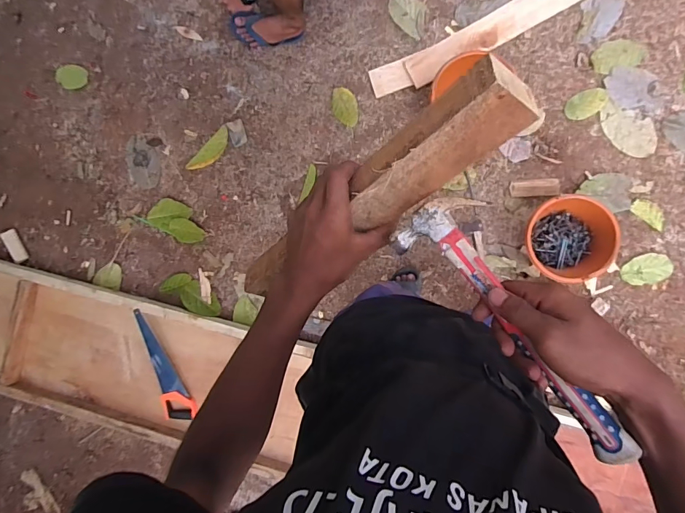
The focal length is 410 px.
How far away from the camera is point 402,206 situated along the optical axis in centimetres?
41.6

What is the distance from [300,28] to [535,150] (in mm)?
863

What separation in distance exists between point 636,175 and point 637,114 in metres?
0.19

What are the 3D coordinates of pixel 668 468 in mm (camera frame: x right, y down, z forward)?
(259, 169, 327)

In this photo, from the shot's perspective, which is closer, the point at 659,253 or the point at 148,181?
the point at 659,253

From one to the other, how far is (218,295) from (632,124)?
1.48 meters

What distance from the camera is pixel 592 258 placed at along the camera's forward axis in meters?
1.21

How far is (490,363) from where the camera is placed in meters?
0.46

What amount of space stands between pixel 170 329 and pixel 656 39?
1847 millimetres

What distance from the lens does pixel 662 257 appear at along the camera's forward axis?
1281 millimetres

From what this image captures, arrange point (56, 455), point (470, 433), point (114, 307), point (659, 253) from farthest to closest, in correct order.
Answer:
point (56, 455), point (114, 307), point (659, 253), point (470, 433)

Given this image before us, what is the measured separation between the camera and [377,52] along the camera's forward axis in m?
1.40

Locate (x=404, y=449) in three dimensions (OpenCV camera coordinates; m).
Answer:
(0.042, 0.131, 0.279)

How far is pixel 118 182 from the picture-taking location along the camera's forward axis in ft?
5.00

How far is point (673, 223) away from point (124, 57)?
1.96m

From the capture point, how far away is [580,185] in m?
1.31

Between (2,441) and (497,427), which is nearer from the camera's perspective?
(497,427)

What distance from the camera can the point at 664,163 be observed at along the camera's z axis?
1282mm

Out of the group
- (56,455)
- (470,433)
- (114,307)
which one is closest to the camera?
(470,433)

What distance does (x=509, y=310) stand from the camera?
0.35 metres

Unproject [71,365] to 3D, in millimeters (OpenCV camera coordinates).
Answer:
(-1003, 404, 1525)

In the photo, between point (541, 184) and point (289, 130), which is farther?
point (289, 130)

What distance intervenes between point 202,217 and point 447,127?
131.1cm
